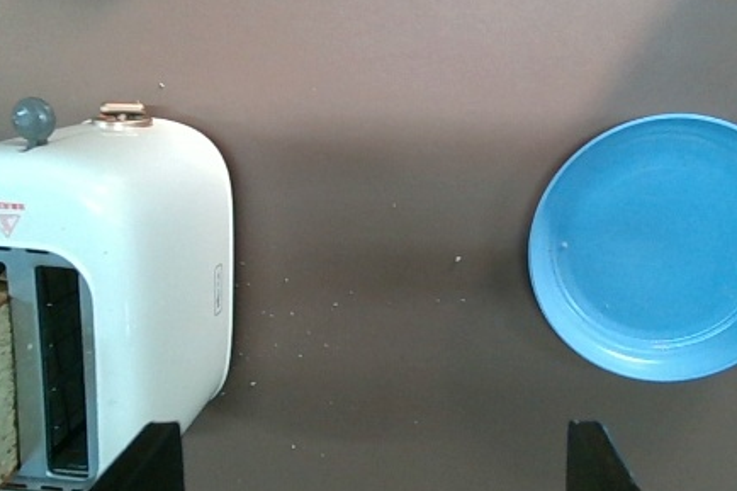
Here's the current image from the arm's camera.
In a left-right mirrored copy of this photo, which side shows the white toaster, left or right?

right

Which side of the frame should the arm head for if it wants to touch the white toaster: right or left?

left

